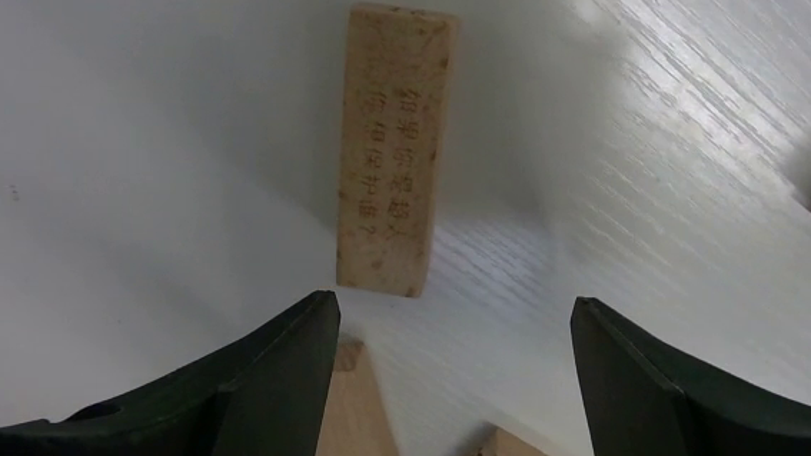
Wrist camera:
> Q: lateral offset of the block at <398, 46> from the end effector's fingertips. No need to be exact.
0.01m to the left
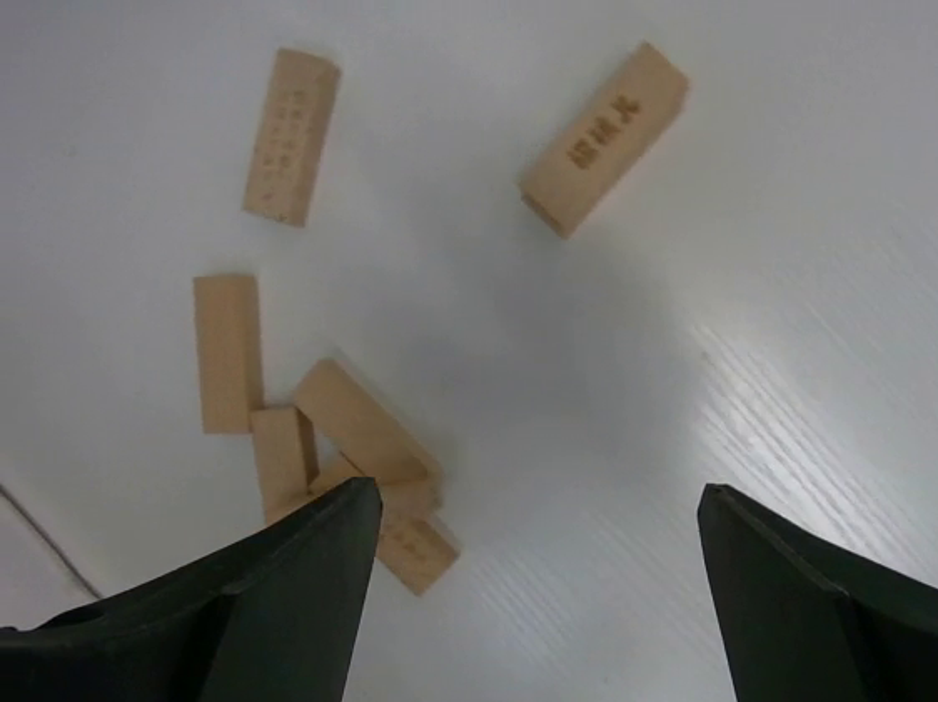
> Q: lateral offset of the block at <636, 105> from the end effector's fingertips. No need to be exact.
0.04m to the right
